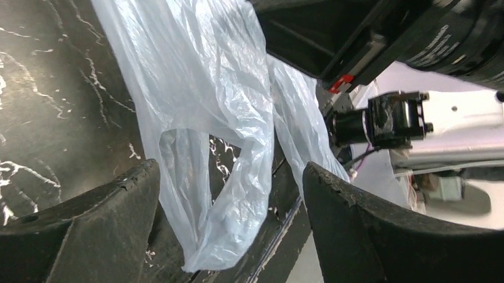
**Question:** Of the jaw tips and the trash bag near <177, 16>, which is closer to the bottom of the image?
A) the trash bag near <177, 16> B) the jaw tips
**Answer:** B

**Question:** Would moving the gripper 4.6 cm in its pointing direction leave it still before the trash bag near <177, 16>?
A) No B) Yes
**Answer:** B

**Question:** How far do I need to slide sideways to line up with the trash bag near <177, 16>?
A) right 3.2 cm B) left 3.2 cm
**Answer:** B

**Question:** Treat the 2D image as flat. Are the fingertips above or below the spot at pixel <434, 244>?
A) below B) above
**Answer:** B

